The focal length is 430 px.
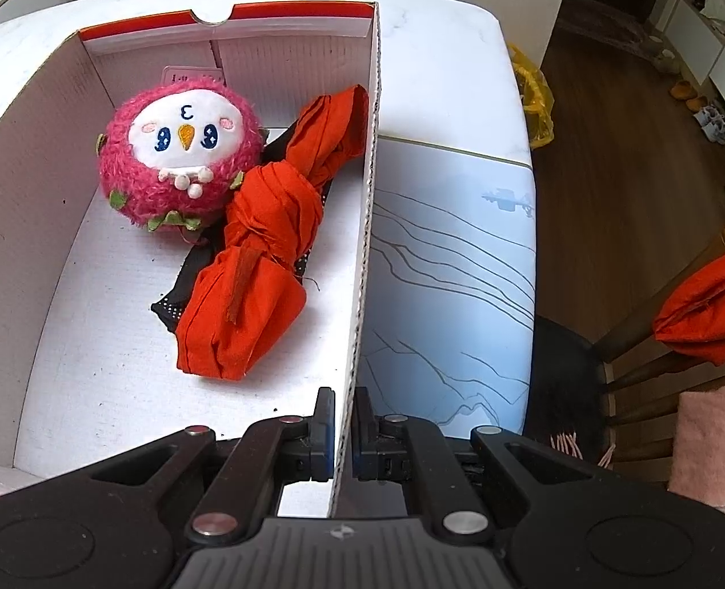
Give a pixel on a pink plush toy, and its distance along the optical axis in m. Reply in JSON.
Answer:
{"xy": [183, 158], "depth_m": 0.192}

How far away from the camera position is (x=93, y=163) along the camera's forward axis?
0.845 ft

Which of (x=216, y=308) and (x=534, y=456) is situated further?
(x=216, y=308)

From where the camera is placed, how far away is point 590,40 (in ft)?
5.63

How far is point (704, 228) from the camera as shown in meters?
1.21

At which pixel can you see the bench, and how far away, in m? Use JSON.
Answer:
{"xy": [454, 235], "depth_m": 0.257}

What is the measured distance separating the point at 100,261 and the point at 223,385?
124 mm

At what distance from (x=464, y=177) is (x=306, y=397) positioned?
6.99 inches

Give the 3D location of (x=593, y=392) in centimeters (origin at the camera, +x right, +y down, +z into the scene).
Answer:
(33.5, 14.0, 54.3)

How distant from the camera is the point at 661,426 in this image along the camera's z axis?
0.81 metres

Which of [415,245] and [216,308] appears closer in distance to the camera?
[216,308]

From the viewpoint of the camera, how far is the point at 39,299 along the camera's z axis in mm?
215

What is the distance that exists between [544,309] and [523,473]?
1.05 meters

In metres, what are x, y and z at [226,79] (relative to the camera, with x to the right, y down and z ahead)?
(-0.088, -0.141, 0.245)

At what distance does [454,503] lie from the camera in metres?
0.06

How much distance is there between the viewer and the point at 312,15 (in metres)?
0.20

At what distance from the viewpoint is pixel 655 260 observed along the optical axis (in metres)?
1.12

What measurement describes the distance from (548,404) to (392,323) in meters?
0.41

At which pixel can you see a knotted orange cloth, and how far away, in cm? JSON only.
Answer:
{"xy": [260, 258], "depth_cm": 19.9}

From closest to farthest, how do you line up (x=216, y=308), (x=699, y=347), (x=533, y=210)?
(x=216, y=308)
(x=533, y=210)
(x=699, y=347)

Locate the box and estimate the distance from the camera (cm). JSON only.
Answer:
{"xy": [60, 235], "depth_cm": 23.1}
